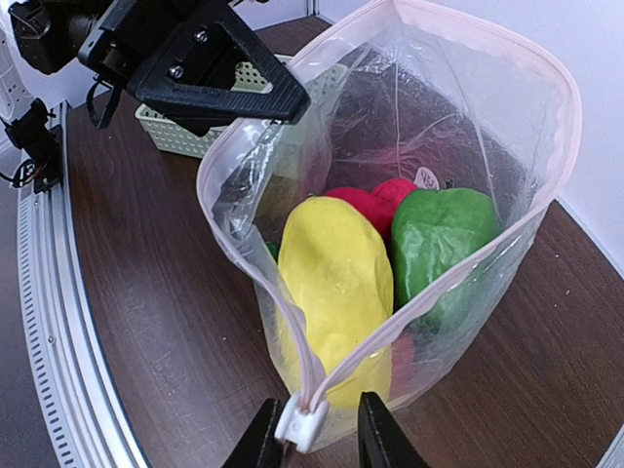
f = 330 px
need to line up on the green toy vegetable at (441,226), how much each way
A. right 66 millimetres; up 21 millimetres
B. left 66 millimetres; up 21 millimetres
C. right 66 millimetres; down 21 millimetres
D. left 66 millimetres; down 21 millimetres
A

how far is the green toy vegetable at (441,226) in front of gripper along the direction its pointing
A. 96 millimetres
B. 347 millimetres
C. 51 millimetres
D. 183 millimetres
A

